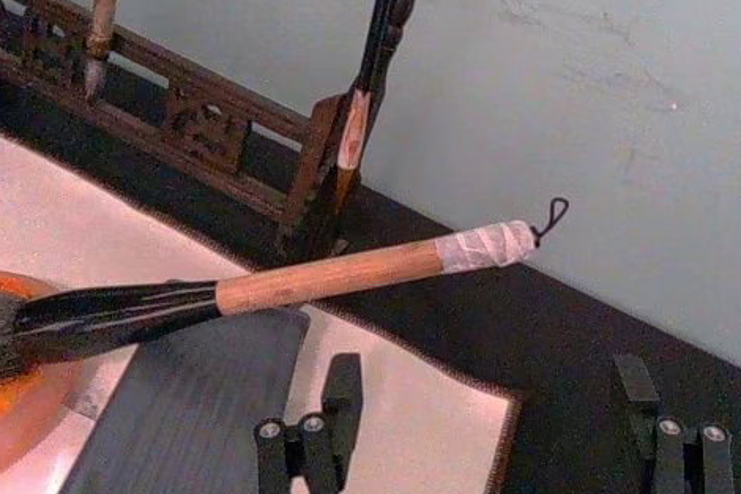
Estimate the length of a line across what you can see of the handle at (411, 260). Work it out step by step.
Actual size ≈ 11.4 cm
Edge pixels: (217, 297), (533, 238)
Apparent size = √((533 − 217)² + (297 − 238)²) = 321 px
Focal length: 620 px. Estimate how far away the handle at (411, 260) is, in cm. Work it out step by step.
Distance from the camera = focal length × actual size / apparent size = 620 × 11.4 / 321 = 22.0 cm
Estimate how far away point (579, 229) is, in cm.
45.9
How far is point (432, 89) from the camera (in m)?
0.45
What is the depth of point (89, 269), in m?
0.32
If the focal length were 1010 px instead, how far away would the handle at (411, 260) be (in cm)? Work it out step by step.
Distance from the camera = focal length × actual size / apparent size = 1010 × 11.4 / 321 = 35.9 cm
